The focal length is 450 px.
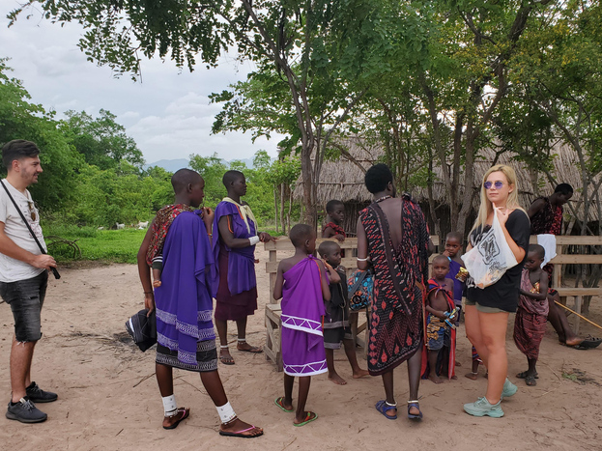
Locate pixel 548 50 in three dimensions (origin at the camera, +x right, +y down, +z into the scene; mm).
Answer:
(3442, -2433, 6071)

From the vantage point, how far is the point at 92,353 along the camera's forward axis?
5053 millimetres

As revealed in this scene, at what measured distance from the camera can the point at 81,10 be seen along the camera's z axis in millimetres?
5486

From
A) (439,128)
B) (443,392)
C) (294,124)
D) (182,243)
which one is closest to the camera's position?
(182,243)

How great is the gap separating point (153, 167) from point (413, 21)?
127ft

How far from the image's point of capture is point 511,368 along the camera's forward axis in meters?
4.60

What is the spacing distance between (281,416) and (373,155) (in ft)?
34.9

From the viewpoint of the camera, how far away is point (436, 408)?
11.9 feet

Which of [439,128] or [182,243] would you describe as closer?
[182,243]

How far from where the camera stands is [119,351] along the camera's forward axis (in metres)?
5.18

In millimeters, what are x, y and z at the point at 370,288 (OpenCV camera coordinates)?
(672, 605, 4273)

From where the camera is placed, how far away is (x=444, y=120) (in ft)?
28.3

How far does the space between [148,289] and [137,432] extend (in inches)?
41.9

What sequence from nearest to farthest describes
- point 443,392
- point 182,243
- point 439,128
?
point 182,243
point 443,392
point 439,128

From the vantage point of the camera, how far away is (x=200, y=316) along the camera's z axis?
3.10 meters

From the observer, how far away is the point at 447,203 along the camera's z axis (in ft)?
39.0

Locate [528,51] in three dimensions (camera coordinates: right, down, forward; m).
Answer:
(3.13, -2.40, 6.02)

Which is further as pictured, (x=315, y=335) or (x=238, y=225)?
(x=238, y=225)

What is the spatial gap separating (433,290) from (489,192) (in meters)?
1.22

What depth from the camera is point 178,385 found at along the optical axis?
13.6ft

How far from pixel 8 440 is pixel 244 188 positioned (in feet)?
8.95

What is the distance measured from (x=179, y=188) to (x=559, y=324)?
4.89m

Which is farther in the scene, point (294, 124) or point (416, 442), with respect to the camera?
point (294, 124)
